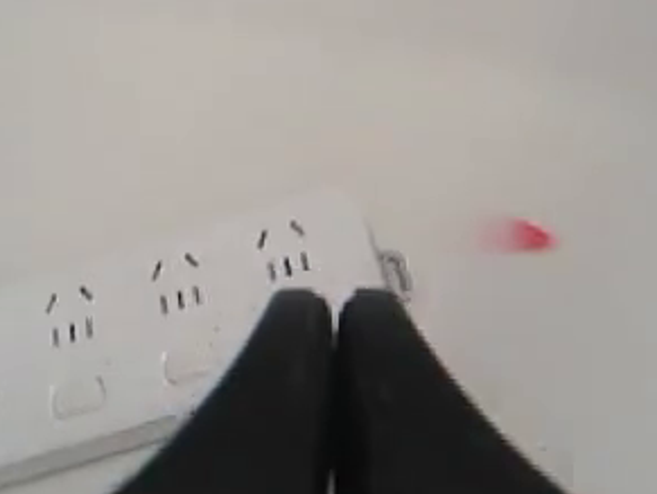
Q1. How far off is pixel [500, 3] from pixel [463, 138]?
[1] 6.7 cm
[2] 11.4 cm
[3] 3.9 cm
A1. 1

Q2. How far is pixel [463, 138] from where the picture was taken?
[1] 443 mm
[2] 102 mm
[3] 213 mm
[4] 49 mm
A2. 1

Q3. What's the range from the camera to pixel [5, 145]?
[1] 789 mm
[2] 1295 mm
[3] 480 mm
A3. 3

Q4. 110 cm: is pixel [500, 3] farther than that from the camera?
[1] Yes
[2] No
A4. 2

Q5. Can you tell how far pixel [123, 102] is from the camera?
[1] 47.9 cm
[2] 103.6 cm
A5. 1

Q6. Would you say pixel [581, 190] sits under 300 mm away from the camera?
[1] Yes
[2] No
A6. 2

